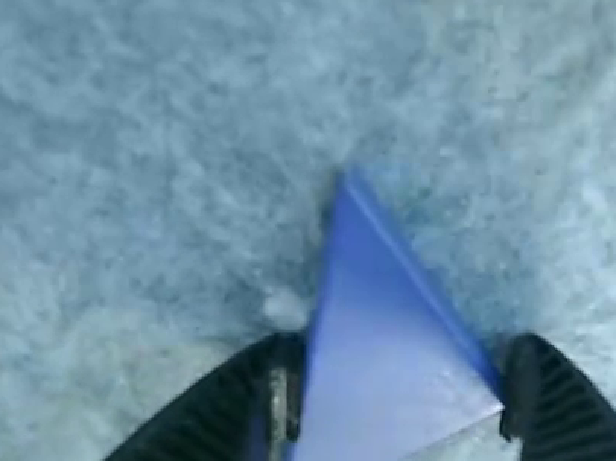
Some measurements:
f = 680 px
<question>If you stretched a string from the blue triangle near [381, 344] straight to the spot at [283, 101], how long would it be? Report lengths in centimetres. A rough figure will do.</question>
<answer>4 cm</answer>
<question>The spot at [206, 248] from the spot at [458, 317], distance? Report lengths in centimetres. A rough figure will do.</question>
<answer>4 cm</answer>
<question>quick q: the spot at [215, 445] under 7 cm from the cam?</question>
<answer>No</answer>
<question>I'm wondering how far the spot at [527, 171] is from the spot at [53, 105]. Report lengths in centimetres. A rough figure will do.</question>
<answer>7 cm</answer>
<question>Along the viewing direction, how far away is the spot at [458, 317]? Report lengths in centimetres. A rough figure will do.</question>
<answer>11 cm</answer>
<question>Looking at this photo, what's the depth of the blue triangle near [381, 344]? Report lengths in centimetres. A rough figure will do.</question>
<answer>11 cm</answer>
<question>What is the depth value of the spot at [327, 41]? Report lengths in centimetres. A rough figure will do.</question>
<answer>9 cm</answer>
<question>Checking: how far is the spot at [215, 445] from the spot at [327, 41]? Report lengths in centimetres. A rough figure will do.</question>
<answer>6 cm</answer>
